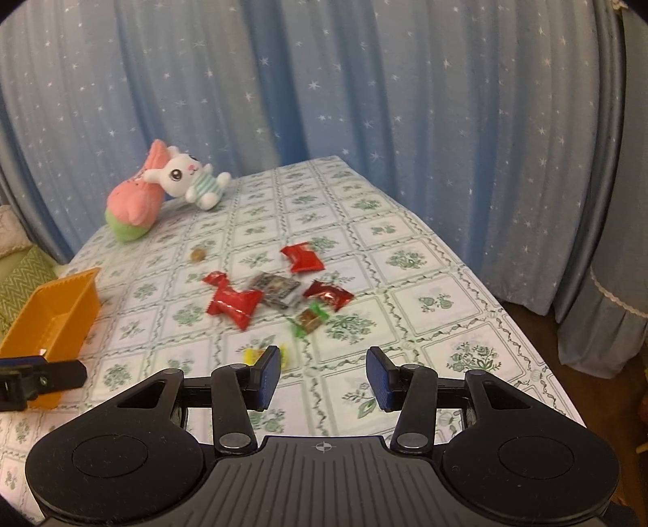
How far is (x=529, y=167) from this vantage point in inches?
33.48

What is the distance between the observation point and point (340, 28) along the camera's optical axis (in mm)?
620

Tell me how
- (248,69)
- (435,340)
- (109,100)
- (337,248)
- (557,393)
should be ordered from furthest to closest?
(109,100), (248,69), (337,248), (435,340), (557,393)

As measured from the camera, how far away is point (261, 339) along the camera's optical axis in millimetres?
335

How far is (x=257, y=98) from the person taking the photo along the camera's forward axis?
0.699 meters

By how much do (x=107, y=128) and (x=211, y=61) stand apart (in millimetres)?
460

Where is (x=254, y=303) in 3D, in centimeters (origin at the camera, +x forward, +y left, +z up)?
(36.0, 8.2, -2.8)

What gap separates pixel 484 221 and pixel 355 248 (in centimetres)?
80.2

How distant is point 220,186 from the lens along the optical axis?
66.8cm

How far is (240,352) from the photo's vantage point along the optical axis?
12.79 inches

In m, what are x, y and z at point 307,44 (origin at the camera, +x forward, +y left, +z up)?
(0.655, 0.043, 0.655)

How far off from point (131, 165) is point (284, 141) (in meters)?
0.582

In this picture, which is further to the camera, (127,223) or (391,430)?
(127,223)

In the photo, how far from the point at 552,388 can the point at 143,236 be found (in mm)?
794

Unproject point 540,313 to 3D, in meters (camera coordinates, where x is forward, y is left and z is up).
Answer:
(1.136, -1.009, -0.154)

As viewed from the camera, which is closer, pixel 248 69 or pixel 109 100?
pixel 248 69

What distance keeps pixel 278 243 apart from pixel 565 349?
123.0cm

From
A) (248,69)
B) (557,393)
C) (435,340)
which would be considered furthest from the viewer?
(248,69)

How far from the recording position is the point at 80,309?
364 millimetres

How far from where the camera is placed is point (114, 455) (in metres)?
0.043

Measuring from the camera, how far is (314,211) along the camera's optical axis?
55.3 centimetres

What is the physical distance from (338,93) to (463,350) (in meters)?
0.770
